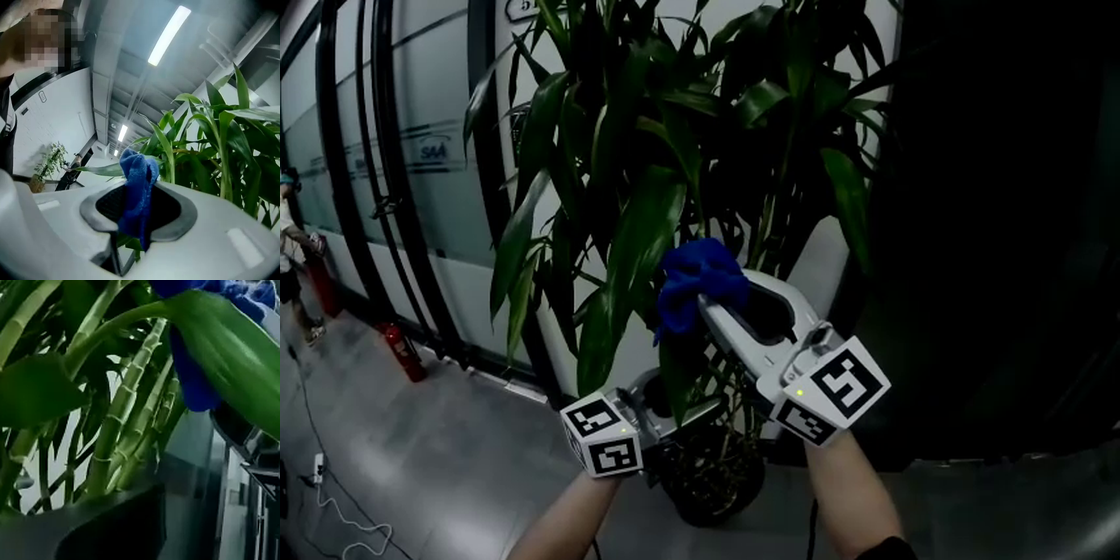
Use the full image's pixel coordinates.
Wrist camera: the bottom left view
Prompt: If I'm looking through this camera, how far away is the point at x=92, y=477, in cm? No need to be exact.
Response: 17 centimetres

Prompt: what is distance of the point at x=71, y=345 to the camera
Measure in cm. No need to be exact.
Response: 16 centimetres

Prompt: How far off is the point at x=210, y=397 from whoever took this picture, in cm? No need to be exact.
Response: 14 centimetres

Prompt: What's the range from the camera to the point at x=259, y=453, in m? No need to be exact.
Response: 0.13 metres

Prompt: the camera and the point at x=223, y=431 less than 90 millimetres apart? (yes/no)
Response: no

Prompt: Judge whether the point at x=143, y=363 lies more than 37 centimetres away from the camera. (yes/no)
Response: no

